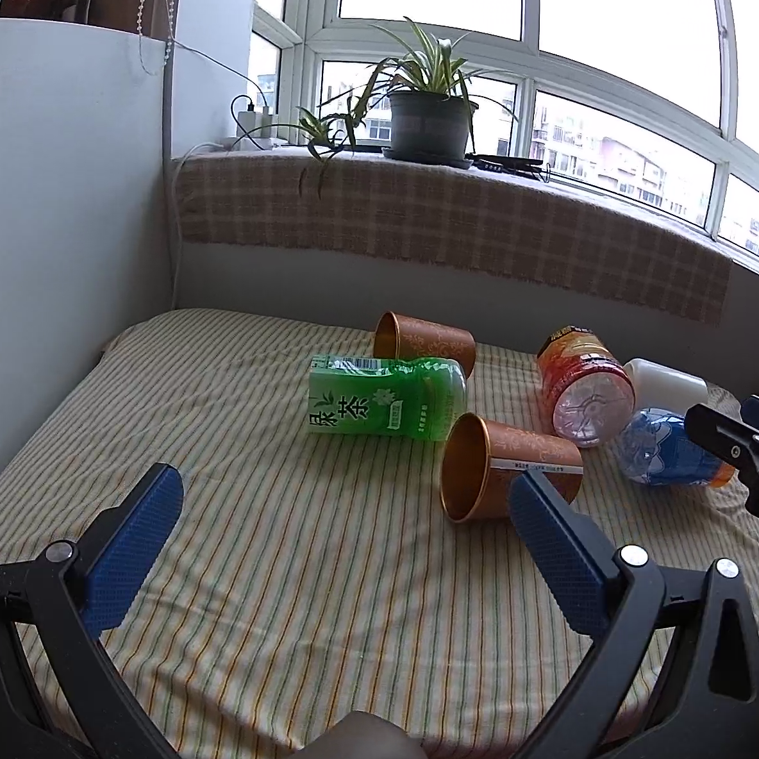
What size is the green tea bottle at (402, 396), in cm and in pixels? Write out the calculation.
Actual size ≈ 11.5 cm
Opposite edges: (308, 392), (466, 400)
Size in pixels = √((466 - 308)² + (400 - 392)²) = 158 px
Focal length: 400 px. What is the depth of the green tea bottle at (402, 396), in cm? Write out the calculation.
Depth = focal length × actual size / size in pixels = 400 × 11.5 / 158 = 29.1 cm
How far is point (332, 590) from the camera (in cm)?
19.6
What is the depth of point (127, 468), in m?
0.253
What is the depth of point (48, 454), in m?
0.254
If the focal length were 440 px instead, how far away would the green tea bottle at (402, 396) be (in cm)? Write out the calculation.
Depth = focal length × actual size / size in pixels = 440 × 11.5 / 158 = 32.0 cm
